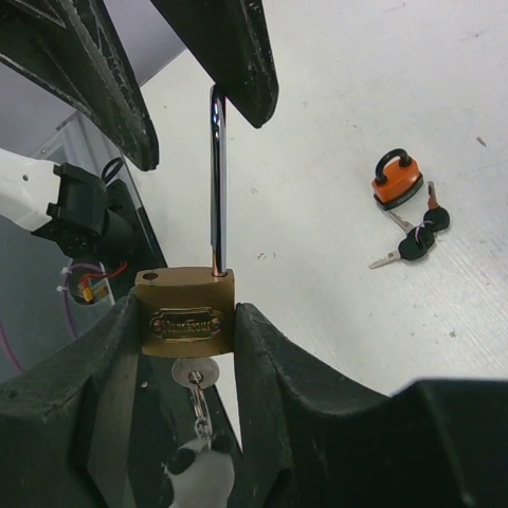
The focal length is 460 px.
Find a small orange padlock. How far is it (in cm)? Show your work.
Pixel: (396, 182)
Edges: (375, 196), (414, 161)
Span in pixels = sqrt((414 - 375)^2 + (196 - 161)^2) = 52 px
True span: about 4.6 cm
Distance = focal length * true span / span in pixels = 460 * 4.6 / 52 = 40.7 cm
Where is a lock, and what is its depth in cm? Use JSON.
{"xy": [187, 293], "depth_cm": 13.6}
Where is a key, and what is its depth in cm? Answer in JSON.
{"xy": [437, 217], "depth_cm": 42.2}
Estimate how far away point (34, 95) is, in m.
0.72
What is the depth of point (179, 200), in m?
0.60
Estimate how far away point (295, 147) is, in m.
0.53
